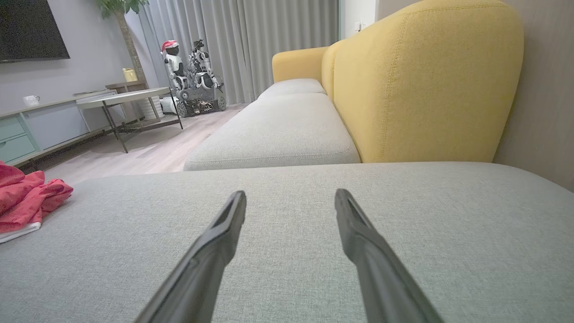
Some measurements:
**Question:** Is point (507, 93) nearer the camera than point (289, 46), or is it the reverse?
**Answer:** Between point (289, 46) and point (507, 93), the nearer to the camera turns out to be point (507, 93).

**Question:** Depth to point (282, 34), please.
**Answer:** By my estimate, point (282, 34) is 327 cm from the camera.

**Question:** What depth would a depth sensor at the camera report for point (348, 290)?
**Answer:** The scene depth at point (348, 290) is 21 cm.

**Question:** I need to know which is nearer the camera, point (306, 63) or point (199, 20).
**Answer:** Of point (306, 63) and point (199, 20), the one in front from the camera's view is point (306, 63).

